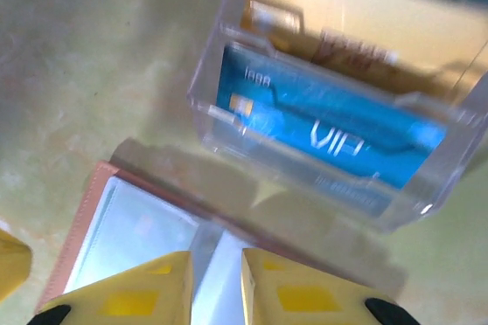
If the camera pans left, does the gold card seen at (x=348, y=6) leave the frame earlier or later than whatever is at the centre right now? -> earlier
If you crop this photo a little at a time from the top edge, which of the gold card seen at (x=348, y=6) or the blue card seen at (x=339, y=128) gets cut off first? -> the gold card
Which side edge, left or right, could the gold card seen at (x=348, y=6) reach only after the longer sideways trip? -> left
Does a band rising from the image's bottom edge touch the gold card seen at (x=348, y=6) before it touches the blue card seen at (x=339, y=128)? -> no
